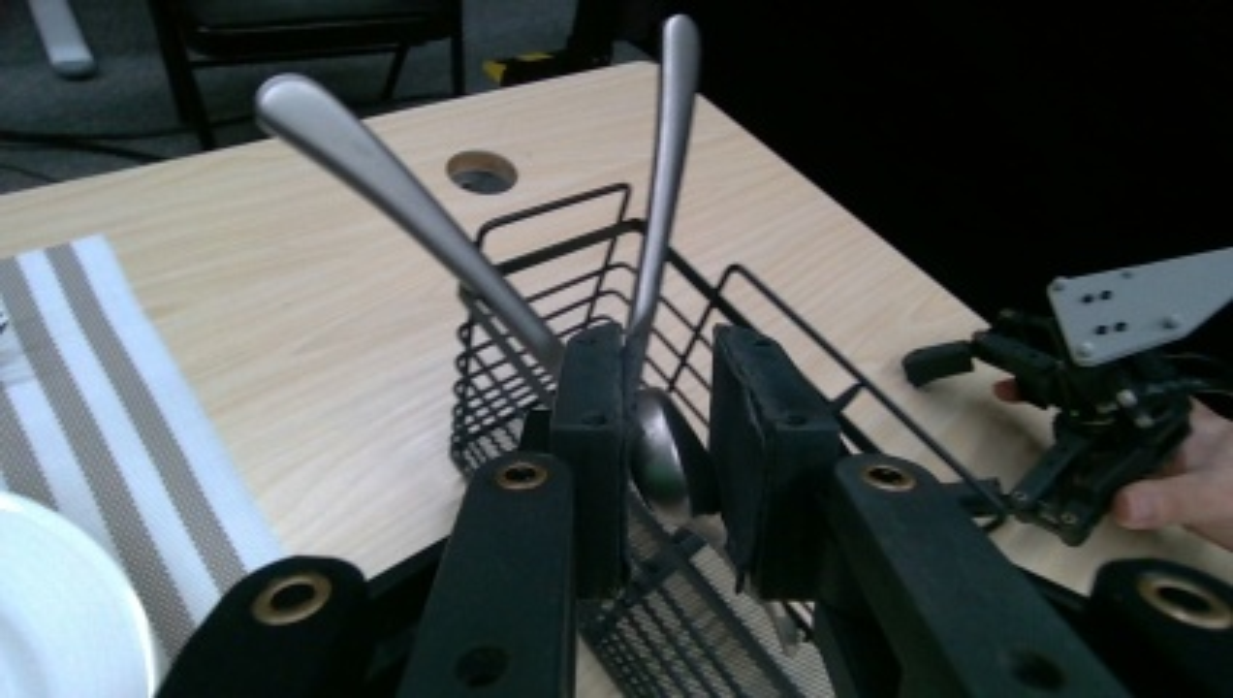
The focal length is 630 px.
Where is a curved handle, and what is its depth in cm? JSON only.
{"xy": [306, 117], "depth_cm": 16.0}
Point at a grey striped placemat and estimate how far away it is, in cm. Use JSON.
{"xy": [114, 455], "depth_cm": 26.8}
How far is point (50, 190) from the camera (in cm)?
34.9
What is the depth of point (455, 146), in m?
0.451
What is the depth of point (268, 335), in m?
0.322
